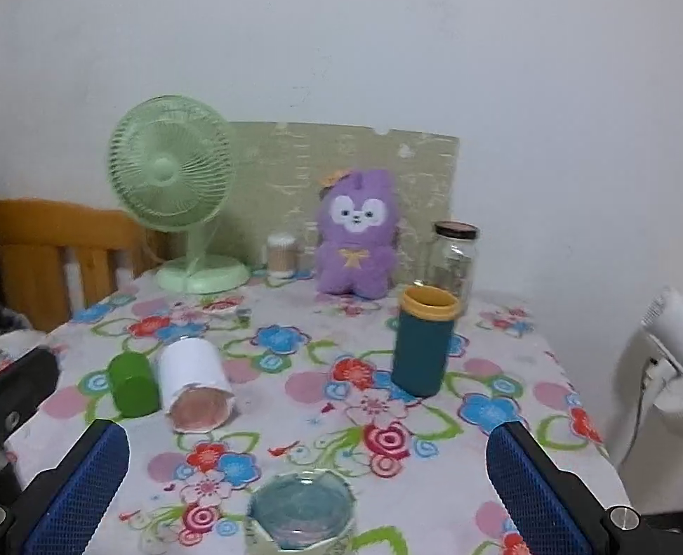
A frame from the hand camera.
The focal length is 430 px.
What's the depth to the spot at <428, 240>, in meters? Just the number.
0.803
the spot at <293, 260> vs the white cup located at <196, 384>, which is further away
spot at <293, 260>
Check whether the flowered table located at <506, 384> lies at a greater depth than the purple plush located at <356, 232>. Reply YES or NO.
NO.
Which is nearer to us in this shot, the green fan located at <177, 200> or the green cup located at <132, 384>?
green cup
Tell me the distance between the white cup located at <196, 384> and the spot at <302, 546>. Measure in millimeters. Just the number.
194
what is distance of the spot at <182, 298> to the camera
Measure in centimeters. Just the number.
67.7
